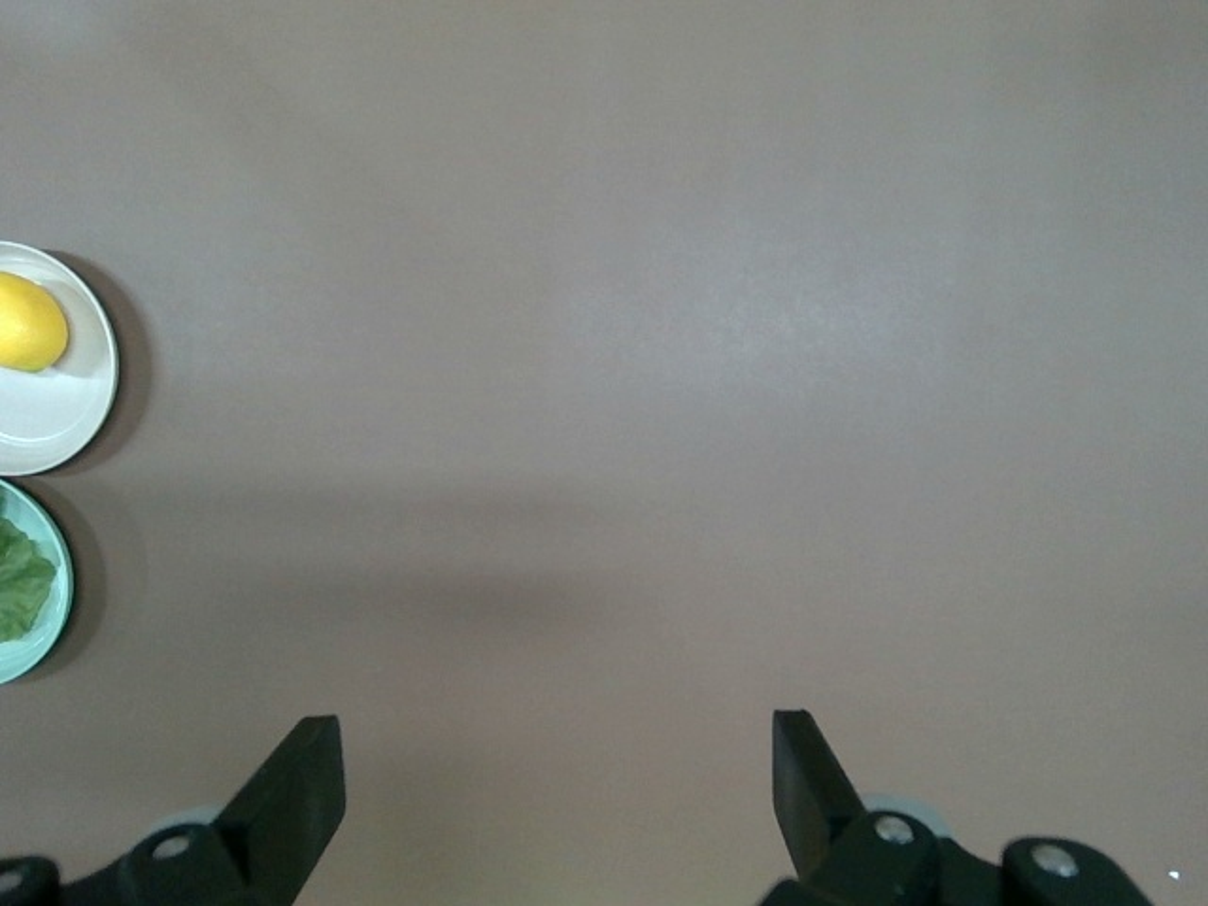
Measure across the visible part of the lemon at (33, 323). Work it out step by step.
True size ≈ 7.2 cm
Edge pixels: (33, 284), (33, 370)
Size in pixels = 370 - 284 = 86 px
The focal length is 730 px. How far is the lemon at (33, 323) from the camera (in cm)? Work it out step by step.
Distance from the camera = focal length · true size / size in pixels = 730 · 7.2 / 86 = 61.1 cm
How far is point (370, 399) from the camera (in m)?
0.63
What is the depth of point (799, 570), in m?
0.62
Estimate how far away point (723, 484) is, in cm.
62.0
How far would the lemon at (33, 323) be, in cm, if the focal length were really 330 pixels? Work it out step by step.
Distance from the camera = focal length · true size / size in pixels = 330 · 7.2 / 86 = 27.6 cm
